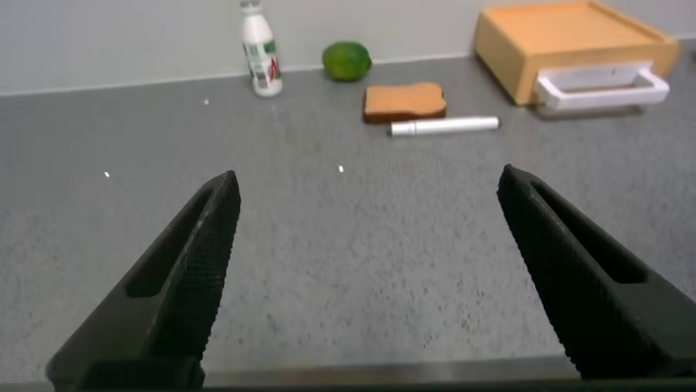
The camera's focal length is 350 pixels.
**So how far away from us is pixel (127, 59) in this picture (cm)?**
66.3 cm.

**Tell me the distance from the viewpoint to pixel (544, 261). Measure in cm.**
9.0 cm.

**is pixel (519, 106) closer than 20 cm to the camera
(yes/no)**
No.

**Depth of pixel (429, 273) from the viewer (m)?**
0.316 m.

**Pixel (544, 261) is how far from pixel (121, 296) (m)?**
0.098 m.

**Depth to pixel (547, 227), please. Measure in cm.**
8.9 cm.

